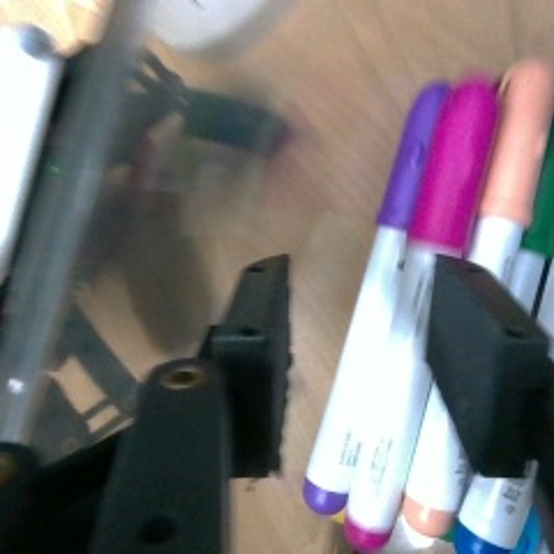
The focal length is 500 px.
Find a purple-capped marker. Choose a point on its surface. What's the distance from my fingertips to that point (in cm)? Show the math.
Where the fingertips would meet: pixel (350, 306), depth ~ 11.2 cm
Purple-capped marker: pixel (333, 458), depth ~ 15.1 cm
Forward = object depth - fingertip depth = 15.1 - 11.2 = 3.9 cm
Right of the fingertips ~ -0.2 cm
Down from the fingertips ~ 4.8 cm
Distance = sqrt(forward**2 + right**2 + down**2) = sqrt(3.9**2 + (-0.2)**2 + 4.8**2) = 6.2 cm
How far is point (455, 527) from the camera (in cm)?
13.4
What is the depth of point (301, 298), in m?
0.201
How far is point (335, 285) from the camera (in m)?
0.196
